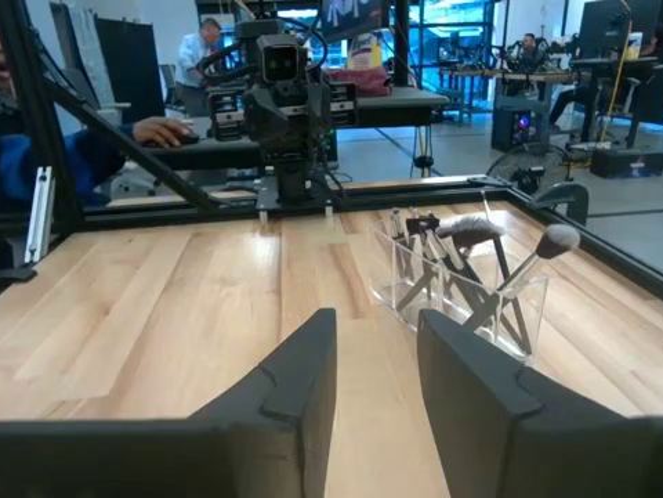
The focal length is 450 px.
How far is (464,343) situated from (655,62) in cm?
490.5

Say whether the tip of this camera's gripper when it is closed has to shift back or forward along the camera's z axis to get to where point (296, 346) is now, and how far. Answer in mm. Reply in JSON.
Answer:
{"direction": "back", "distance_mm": 27}

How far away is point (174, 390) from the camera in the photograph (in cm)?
35.6

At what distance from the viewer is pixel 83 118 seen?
0.661 meters

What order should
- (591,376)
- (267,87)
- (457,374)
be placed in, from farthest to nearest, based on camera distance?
1. (267,87)
2. (591,376)
3. (457,374)

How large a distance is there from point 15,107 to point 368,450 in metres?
0.716

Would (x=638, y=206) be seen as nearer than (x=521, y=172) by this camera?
No

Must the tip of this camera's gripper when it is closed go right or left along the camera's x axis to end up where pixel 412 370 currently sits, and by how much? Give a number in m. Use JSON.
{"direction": "right", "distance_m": 0.055}

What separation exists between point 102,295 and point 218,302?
0.141 metres

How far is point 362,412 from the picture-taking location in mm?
327

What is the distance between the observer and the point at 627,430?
0.136 ft

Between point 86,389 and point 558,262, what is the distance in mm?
512

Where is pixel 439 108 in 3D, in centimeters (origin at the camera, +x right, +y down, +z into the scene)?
(25.9, -33.5, 106.4)

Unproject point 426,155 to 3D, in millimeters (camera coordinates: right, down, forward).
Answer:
(295, -290, 1387)

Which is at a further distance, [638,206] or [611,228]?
[638,206]

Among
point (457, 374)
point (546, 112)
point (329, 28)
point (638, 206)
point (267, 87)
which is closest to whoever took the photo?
point (457, 374)

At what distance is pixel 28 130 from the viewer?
0.651 meters

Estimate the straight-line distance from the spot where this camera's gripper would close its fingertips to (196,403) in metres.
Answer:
0.280

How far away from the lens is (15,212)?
74.6 cm

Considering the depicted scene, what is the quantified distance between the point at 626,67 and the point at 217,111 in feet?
14.941

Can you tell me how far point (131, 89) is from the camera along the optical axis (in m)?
5.031

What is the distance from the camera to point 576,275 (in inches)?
19.74

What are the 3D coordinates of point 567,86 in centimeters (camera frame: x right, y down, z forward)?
(228.7, -157.5, 428.1)

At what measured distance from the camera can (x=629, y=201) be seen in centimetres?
319.3

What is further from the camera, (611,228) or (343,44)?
(611,228)

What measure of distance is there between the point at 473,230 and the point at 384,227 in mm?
338

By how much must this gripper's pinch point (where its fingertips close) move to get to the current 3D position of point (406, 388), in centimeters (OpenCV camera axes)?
(4.7, 9.0, 23.9)
